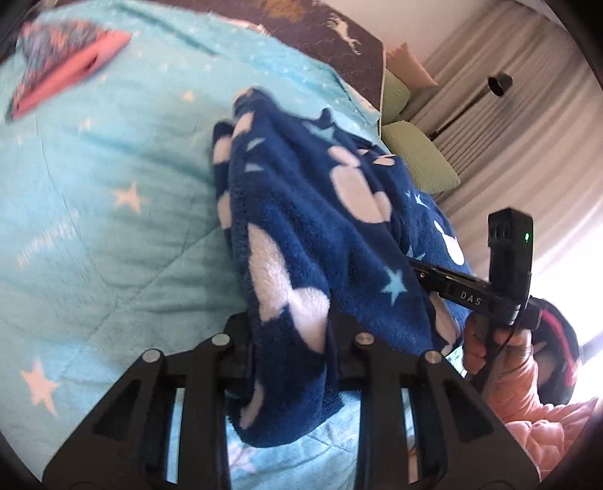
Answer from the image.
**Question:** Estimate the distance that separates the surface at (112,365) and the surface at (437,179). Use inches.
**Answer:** 50.6 in

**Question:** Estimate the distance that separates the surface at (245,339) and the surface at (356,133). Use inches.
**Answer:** 23.1 in

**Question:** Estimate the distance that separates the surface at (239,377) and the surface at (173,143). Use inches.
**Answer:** 7.4 in

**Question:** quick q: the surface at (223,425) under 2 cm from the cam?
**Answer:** no

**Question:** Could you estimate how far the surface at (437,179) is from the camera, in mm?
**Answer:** 995 mm

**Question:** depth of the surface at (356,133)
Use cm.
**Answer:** 54.5 cm

